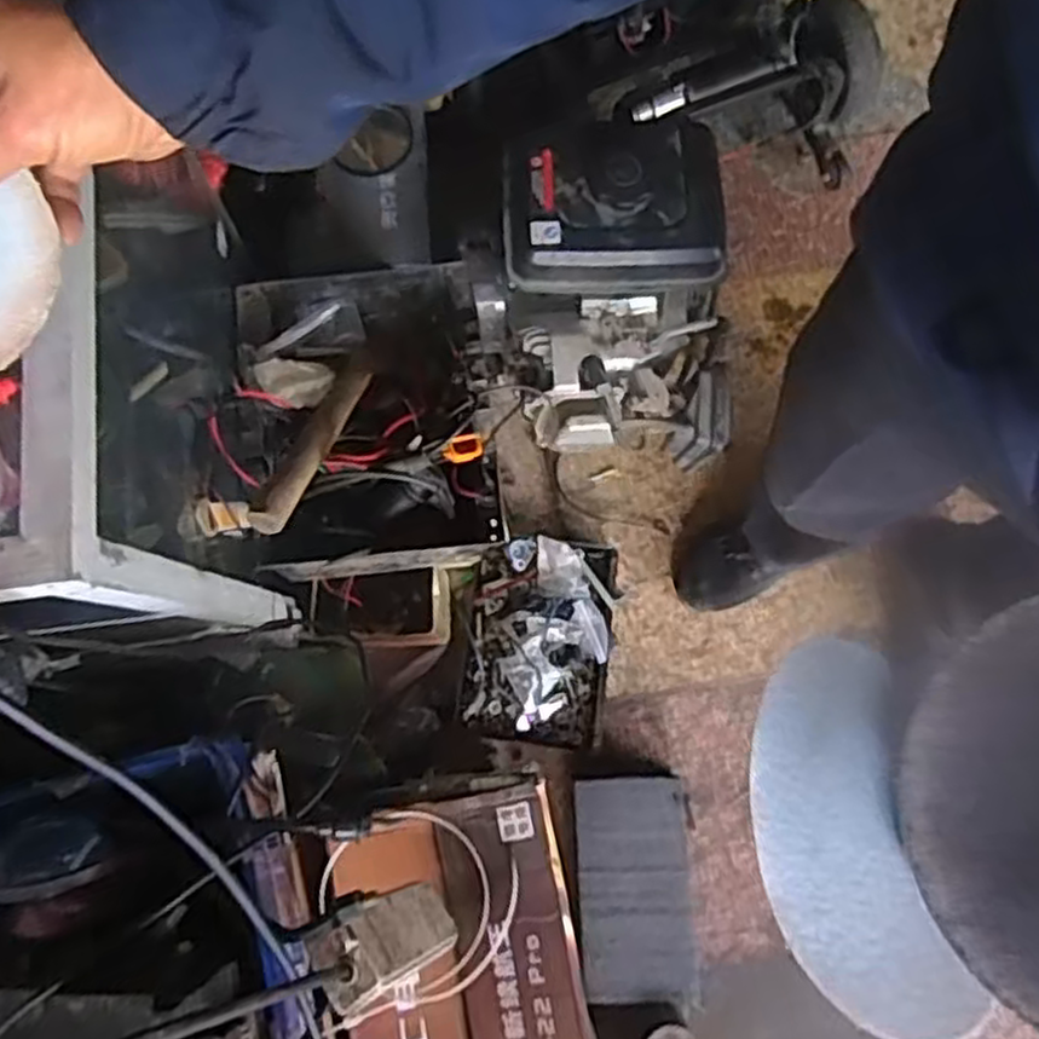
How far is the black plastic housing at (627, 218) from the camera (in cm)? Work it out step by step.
Edges: (502, 207), (725, 207)
Physical size ≈ 24.7 cm
Size in the image = 725 - 502 = 223 px
Focal length ≈ 900 px
Depth = focal length × physical size / size in the image = 900 × 24.7 / 223 = 99.7 cm
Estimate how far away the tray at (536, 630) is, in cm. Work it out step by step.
Edges: (539, 536), (539, 745)
Physical size ≈ 27.6 cm
Size in the image = 745 - 536 = 209 px
Depth = focal length × physical size / size in the image = 900 × 27.6 / 209 = 118.9 cm
